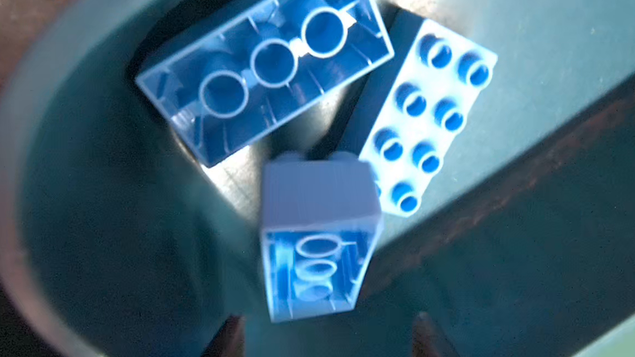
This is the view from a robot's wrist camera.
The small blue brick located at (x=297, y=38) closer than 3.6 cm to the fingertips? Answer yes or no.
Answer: No.
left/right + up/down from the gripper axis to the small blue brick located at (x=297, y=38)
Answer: Left by 0.7 cm, up by 6.1 cm.
